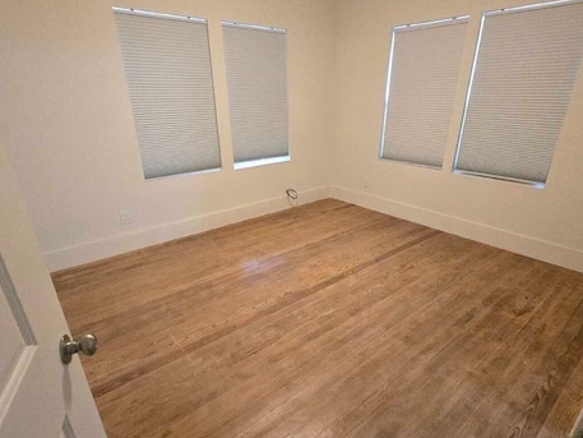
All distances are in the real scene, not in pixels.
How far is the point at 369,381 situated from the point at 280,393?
50 cm

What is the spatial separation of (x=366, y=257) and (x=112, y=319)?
2.19 meters

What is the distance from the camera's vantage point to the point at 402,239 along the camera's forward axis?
3465mm

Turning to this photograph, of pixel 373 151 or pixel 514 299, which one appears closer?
pixel 514 299

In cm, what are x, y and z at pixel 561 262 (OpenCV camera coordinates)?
(240, 40, 285)

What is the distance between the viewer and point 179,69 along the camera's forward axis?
126 inches

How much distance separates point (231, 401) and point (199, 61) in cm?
305

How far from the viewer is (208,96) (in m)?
3.43

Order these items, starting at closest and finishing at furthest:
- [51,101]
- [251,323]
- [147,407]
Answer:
1. [147,407]
2. [251,323]
3. [51,101]

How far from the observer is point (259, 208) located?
13.7 feet

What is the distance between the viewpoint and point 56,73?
265cm

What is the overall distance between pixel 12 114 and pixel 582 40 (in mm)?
4334

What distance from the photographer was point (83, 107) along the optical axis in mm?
2799

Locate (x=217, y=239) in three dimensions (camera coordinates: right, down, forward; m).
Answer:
(-0.81, 0.24, 3.55)

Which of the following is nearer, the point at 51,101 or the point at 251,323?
the point at 251,323

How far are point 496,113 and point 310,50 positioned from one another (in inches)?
87.7

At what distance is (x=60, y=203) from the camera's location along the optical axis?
2.83 metres

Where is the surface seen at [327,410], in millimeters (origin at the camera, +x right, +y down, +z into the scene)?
(178, 966, 1557)

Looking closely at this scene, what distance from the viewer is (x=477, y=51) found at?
3.12m

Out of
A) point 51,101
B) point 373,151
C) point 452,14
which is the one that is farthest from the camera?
point 373,151

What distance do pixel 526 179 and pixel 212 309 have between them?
9.81ft

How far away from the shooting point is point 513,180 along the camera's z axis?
10.1ft
